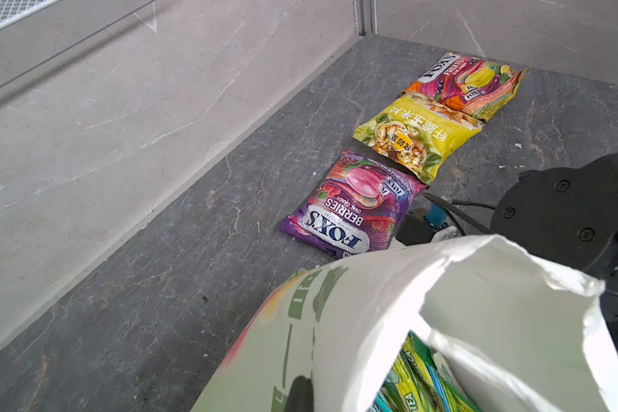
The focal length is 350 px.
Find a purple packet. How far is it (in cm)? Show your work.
Location: (349, 217)
Endpoints: (324, 250), (381, 163)
Apparent span = √((381 − 324)² + (250 − 163)²) = 104 px
Actual span ≈ 13.3 cm
Distance from the camera = focal length × actual span ÷ apparent span = 350 × 13.3 ÷ 104 = 44.8 cm
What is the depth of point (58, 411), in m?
0.371
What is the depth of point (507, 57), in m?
0.656
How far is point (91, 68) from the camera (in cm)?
42.4
